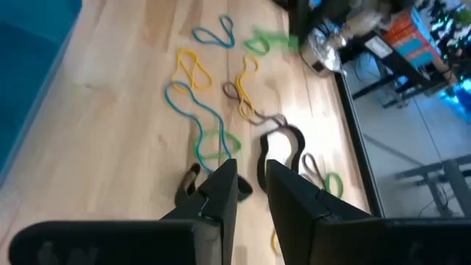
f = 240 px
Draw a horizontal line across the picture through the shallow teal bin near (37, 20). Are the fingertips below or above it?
Below.
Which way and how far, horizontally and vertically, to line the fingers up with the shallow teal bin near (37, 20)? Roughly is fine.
Left by 20 centimeters, up by 7 centimeters.
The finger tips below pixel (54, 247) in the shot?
No.
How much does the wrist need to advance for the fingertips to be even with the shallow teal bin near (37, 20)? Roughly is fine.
Roughly 15 centimeters.
